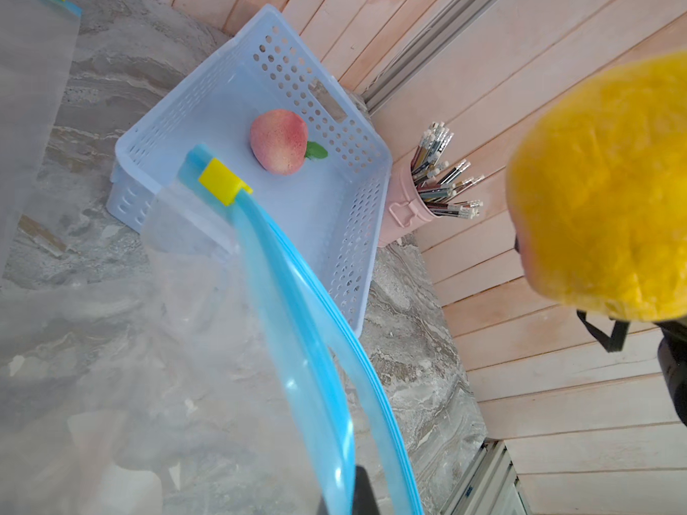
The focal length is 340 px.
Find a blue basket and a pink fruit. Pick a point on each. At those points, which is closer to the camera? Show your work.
Blue basket: at (262, 73), depth ≈ 46.1 cm
Pink fruit: at (280, 131), depth ≈ 41.2 cm
Depths: 41.2 < 46.1
Closer to the camera: pink fruit
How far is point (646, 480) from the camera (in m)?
0.553
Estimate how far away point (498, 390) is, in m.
0.660
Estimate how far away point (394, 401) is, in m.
0.481
